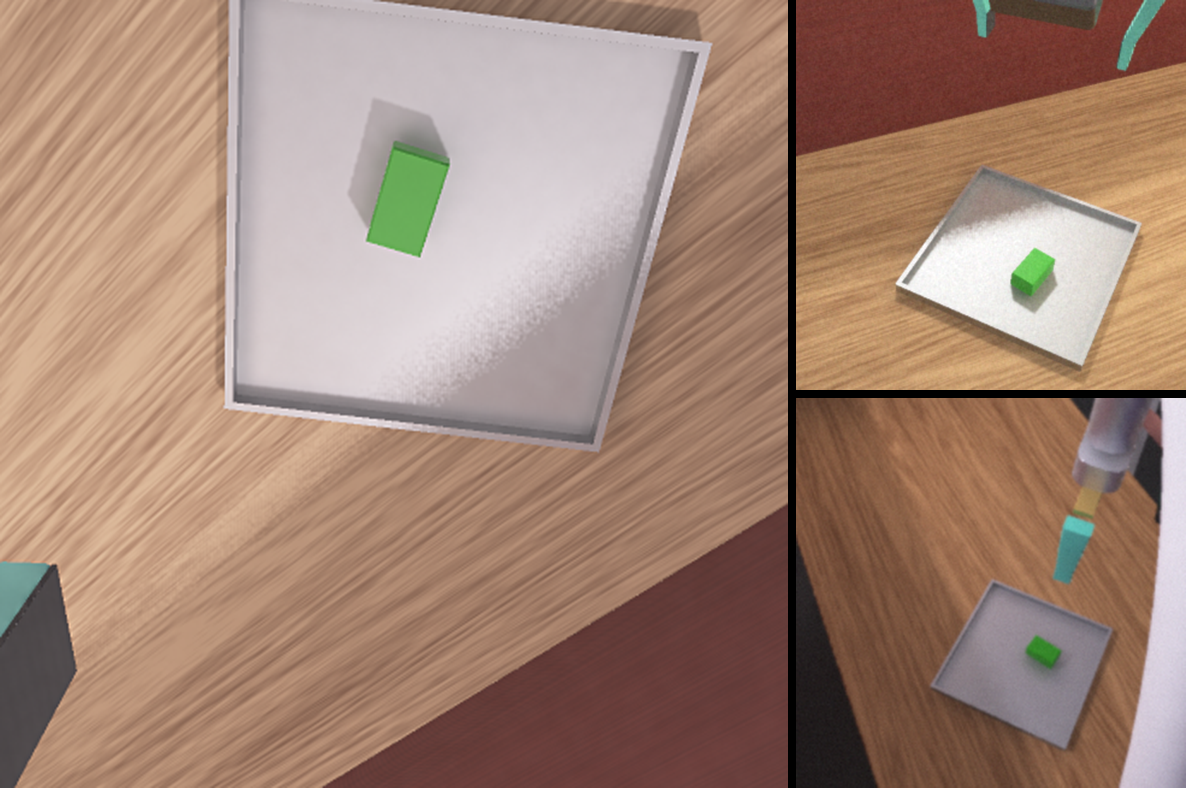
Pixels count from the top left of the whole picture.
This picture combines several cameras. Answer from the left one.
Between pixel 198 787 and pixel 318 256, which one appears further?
pixel 198 787

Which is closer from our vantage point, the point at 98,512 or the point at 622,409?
the point at 622,409

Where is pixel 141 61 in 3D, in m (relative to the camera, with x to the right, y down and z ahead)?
(-0.122, -0.161, 0.354)

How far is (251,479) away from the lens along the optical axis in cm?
46.1

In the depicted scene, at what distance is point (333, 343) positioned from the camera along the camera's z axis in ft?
1.36

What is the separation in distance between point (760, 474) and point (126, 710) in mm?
476

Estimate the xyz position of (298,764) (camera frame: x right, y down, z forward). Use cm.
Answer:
(-7.5, 28.9, 57.9)

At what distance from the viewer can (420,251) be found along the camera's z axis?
0.37m

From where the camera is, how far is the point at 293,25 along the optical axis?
1.123ft

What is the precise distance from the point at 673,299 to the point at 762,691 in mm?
435

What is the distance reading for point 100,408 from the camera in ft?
1.45

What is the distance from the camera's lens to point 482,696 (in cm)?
89.8

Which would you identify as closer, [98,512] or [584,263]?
[584,263]

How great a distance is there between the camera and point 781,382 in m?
0.42

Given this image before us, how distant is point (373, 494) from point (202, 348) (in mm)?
138

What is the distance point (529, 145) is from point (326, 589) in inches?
12.16

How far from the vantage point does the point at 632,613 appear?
2.685 feet
